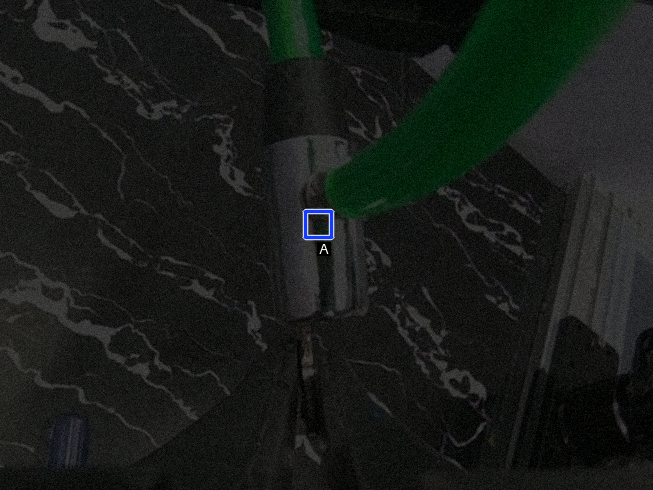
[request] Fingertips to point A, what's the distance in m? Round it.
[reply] 0.03
